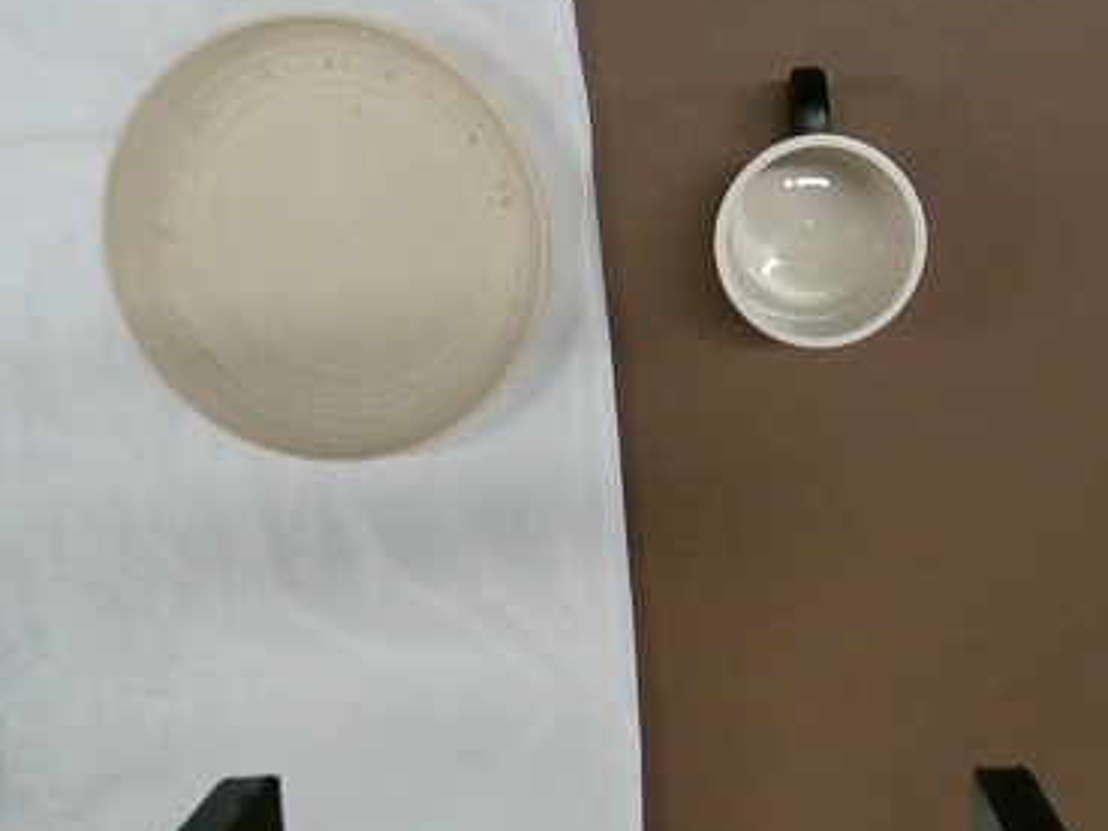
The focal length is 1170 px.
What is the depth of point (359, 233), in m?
0.600
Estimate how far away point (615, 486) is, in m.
0.631
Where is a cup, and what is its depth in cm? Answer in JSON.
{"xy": [823, 221], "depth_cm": 60.0}
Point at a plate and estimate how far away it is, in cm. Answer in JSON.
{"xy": [320, 200], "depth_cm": 59.7}
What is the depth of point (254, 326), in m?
0.609
